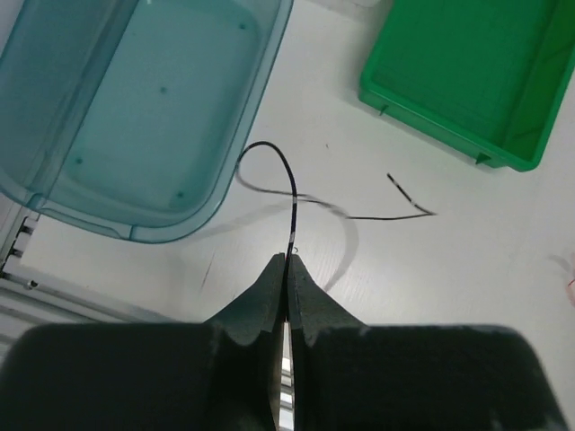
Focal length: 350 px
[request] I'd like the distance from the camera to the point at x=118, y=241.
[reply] approx. 43.9 centimeters
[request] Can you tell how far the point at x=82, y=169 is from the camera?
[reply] approx. 43.5 centimeters
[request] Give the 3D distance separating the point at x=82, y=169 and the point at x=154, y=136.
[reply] approx. 9.5 centimeters
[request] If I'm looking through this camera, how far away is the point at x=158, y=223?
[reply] approx. 42.9 centimeters
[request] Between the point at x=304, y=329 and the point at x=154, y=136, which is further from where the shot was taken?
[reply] the point at x=154, y=136
